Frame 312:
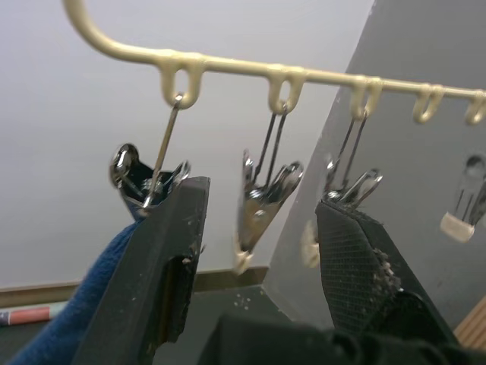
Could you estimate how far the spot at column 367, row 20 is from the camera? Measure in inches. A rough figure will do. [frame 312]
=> 29 inches.
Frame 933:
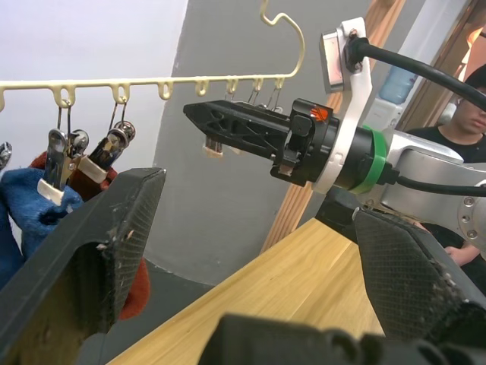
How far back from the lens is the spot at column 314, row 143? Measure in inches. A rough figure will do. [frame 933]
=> 7 inches.
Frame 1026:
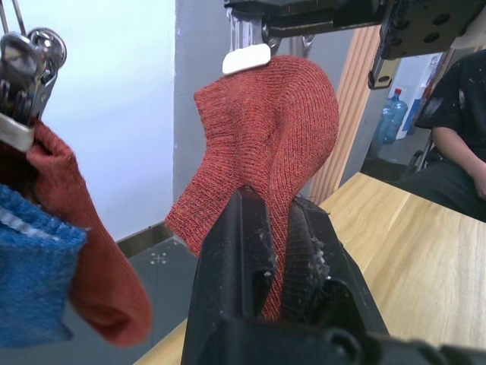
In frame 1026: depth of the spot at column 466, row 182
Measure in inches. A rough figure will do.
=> 35 inches.
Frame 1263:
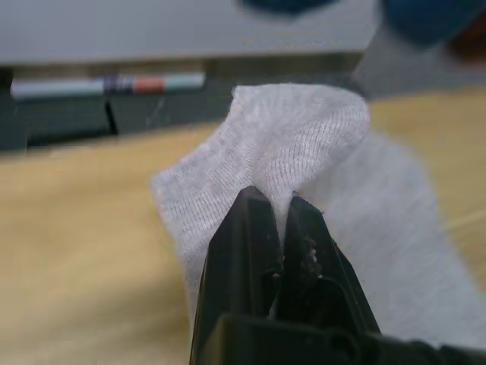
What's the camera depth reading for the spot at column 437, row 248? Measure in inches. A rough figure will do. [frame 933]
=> 3 inches.
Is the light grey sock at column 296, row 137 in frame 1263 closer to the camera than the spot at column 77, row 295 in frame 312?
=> Nope.
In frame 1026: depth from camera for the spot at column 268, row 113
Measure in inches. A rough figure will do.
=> 5 inches.
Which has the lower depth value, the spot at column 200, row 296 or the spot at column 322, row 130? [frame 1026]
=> The spot at column 200, row 296.
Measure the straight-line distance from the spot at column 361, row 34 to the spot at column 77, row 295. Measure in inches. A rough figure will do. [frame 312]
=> 34 inches.
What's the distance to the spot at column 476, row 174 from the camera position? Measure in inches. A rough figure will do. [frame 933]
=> 7 inches.
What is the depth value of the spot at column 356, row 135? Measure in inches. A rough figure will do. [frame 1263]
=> 4 inches.
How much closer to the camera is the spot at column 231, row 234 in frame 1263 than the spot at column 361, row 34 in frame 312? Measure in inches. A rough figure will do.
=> 27 inches.
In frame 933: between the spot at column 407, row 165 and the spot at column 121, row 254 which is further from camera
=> The spot at column 407, row 165.
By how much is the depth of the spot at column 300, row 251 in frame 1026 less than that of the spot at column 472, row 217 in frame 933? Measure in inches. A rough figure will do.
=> 5 inches.
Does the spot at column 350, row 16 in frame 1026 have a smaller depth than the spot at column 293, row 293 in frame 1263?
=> Nope.
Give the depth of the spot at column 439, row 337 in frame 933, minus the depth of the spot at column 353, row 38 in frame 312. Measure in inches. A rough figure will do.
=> -27 inches.
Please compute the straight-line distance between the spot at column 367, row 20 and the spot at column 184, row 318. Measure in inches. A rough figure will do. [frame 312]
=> 34 inches.
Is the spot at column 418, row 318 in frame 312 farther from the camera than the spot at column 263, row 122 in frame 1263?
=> Nope.
